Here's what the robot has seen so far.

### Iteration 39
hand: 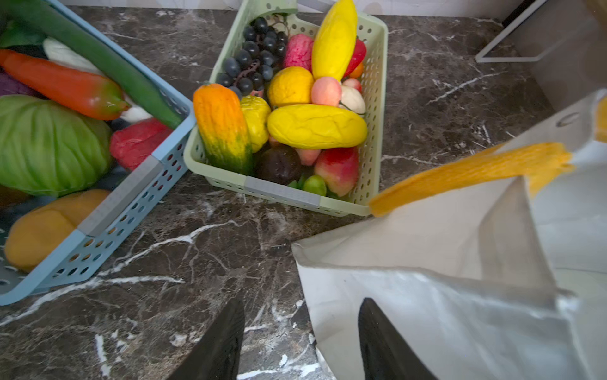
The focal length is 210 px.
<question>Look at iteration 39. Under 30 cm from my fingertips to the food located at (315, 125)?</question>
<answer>Yes</answer>

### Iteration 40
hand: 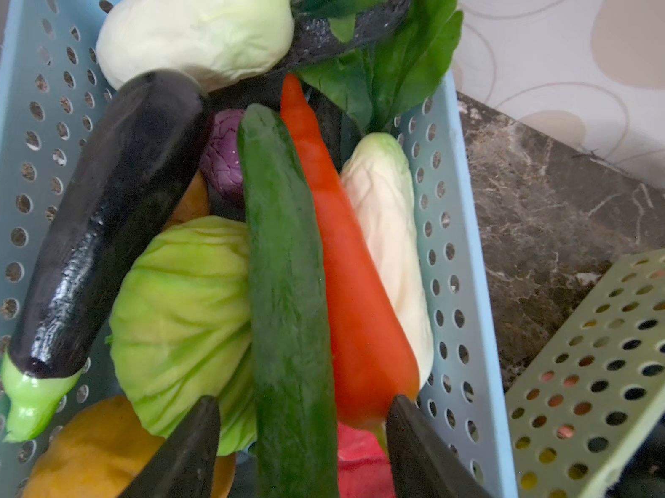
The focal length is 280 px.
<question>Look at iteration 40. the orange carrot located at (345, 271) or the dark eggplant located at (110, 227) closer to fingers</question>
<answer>The orange carrot</answer>

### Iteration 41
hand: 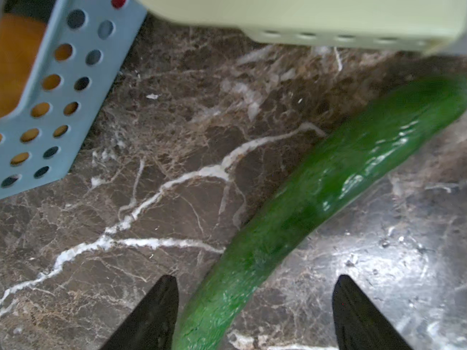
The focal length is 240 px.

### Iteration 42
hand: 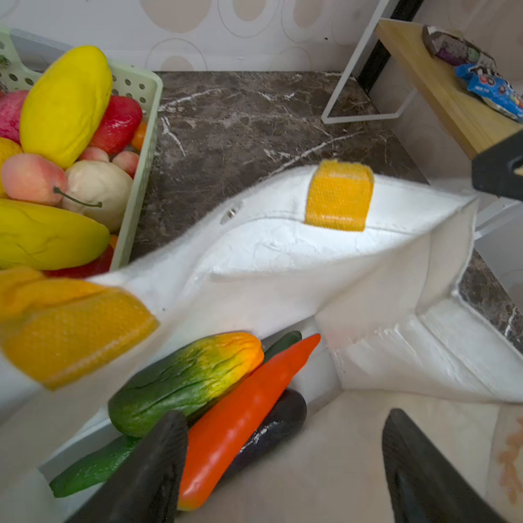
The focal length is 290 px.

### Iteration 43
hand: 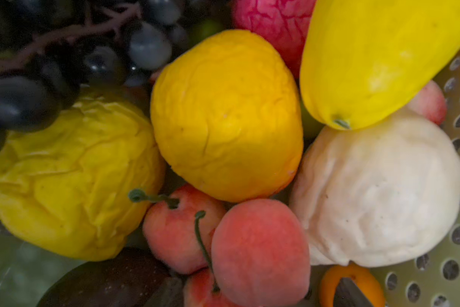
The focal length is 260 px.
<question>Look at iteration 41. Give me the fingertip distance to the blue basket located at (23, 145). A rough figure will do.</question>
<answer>12 cm</answer>
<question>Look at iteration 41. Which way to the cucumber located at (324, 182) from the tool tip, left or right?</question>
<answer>Right</answer>
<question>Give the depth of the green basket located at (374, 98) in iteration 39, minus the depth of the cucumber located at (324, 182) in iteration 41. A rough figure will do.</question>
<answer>20 cm</answer>
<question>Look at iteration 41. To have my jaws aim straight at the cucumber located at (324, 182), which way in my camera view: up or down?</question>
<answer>Up</answer>
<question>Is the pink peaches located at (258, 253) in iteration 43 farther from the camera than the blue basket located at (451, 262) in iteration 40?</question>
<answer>No</answer>
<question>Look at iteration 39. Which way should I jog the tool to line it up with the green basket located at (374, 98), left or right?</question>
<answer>Right</answer>
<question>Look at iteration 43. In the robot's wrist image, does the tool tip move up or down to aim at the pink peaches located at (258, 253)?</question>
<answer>Up</answer>
